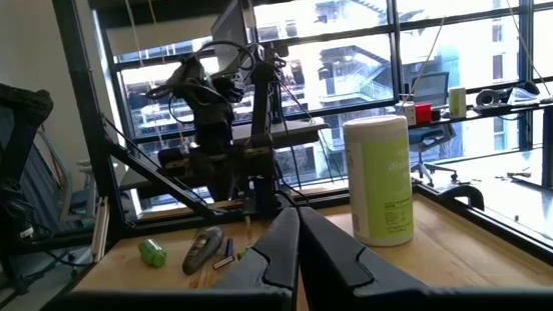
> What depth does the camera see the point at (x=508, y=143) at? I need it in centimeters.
about 365.9 centimeters
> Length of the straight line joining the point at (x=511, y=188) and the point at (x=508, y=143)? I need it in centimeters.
about 100.5 centimeters
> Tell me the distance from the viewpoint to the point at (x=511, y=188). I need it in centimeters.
about 290.4 centimeters
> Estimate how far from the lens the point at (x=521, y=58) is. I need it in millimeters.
about 3631 millimeters
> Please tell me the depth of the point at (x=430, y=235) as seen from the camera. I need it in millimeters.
about 560 millimeters
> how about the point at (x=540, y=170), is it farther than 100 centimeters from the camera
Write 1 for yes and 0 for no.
1
